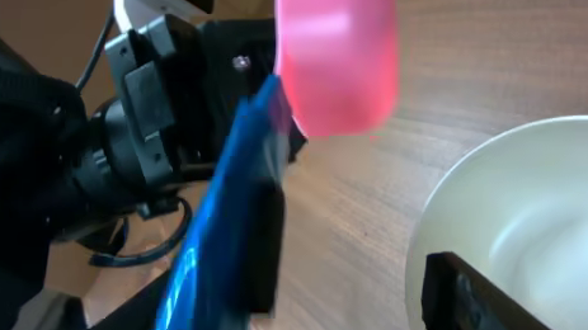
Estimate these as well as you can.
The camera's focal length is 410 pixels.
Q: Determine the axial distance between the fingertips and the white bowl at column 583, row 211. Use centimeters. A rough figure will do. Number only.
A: 13
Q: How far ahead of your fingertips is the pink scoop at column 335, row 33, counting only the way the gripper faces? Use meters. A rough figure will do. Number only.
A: 0.05
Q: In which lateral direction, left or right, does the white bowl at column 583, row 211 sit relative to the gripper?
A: right
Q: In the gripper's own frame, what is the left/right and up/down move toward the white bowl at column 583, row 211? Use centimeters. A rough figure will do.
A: right by 16 / down by 8
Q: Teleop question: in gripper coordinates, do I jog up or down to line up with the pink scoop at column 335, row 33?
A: up
